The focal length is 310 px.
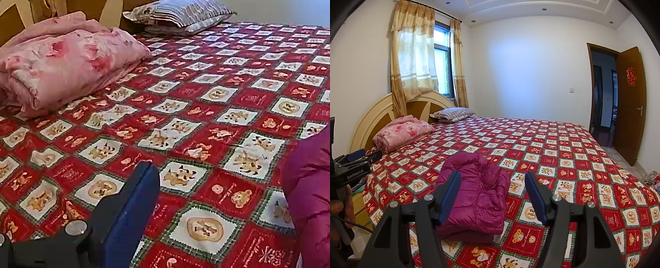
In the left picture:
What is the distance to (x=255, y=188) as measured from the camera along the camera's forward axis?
48.1cm

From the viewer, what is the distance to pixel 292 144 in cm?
56.9

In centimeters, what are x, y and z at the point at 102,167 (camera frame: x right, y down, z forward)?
(-12.0, 6.6, 58.3)

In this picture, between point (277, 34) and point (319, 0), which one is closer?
point (277, 34)

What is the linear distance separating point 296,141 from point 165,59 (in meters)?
0.72

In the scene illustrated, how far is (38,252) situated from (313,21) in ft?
7.66

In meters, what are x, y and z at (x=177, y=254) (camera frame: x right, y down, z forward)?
(0.009, 0.158, 0.383)

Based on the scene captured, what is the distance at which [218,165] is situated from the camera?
54.5 centimetres

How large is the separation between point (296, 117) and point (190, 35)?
38.84 inches

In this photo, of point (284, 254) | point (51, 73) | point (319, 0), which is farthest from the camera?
point (319, 0)

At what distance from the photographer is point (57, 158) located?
63.4cm

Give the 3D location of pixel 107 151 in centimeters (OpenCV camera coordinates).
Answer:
(-12.1, 3.9, 63.6)

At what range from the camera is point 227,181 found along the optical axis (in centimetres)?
50.5

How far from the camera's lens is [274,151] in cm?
56.2

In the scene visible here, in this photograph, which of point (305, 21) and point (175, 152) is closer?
point (175, 152)

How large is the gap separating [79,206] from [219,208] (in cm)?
22.5

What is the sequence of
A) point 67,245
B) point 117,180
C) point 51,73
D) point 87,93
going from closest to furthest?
point 67,245 < point 117,180 < point 51,73 < point 87,93

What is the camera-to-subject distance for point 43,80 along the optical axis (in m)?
0.79

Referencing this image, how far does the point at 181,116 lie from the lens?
29.35 inches

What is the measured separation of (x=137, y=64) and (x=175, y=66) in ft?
0.51

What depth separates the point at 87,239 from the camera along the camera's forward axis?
0.10 metres

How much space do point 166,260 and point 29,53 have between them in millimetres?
747

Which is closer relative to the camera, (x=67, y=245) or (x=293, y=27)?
(x=67, y=245)
